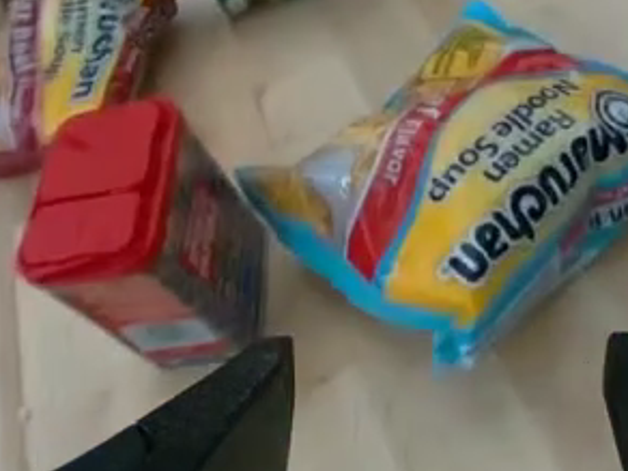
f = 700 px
When point (x=272, y=274) and point (x=461, y=386) are compared by distance to the camera, the closer is point (x=461, y=386).
distance from point (x=153, y=263) to point (x=289, y=239) is roughly 5.4 cm
Point (x=416, y=67) lies at roughly 31.8 cm from the camera.
